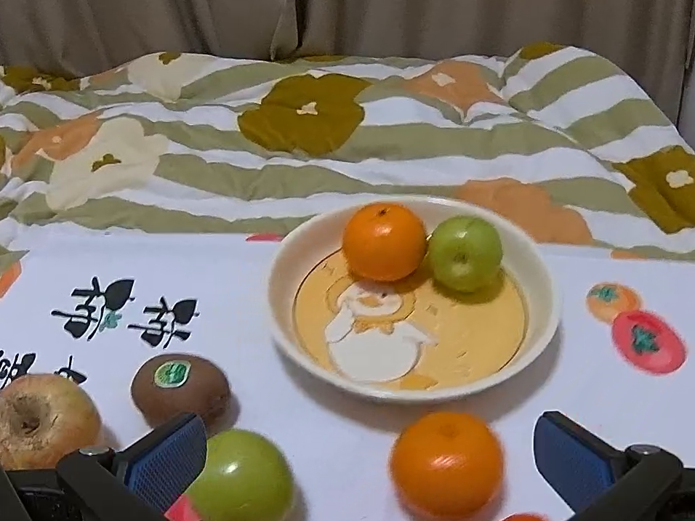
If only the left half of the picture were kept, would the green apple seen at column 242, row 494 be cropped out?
no

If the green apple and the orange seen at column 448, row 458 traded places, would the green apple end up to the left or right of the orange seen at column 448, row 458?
right

